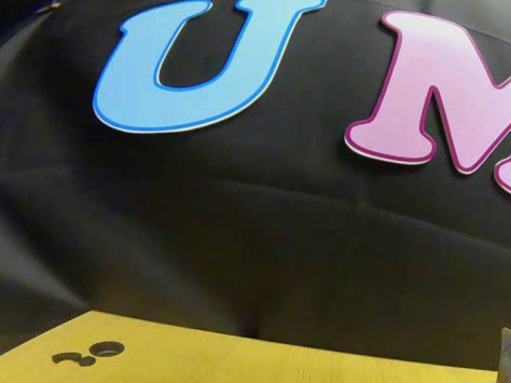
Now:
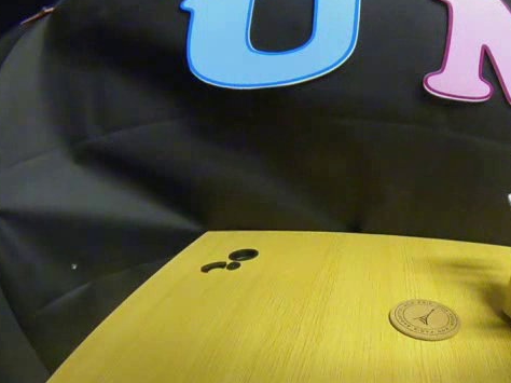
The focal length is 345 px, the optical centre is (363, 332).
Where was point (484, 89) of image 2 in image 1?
[424, 146]
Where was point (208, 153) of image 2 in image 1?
[94, 213]
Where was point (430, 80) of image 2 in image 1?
[354, 132]
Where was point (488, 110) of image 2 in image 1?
[427, 177]
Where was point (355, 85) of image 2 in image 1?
[262, 137]
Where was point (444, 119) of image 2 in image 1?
[365, 188]
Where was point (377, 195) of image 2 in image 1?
[275, 288]
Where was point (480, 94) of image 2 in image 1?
[417, 154]
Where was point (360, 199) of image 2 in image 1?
[254, 290]
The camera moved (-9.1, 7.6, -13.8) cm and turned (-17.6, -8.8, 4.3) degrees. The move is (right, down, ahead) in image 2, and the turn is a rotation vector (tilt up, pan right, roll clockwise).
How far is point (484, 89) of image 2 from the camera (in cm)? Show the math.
In image 1: (424, 146)
Lens distortion: too large to triangulate
Depth by eye: about 42.1 cm
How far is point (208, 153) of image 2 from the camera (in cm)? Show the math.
In image 1: (94, 213)
Lens distortion: too large to triangulate
Depth by eye: about 49.9 cm
